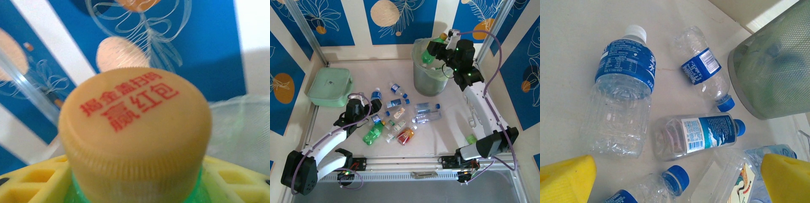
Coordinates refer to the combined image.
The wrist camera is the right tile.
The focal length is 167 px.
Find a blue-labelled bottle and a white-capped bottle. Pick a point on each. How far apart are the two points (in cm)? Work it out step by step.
Blue-labelled bottle: at (704, 70), depth ~ 26.5 cm
White-capped bottle: at (622, 101), depth ~ 15.6 cm
Difference across the image ~ 10.8 cm
Depth difference = 26.5 - 15.6 = 10.9 cm
Distance = sqrt(difference across the image**2 + depth difference**2) = sqrt(10.8**2 + 10.9**2) = 15.3 cm
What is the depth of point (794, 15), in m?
0.30
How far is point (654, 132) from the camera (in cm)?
22.8
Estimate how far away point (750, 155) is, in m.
0.30
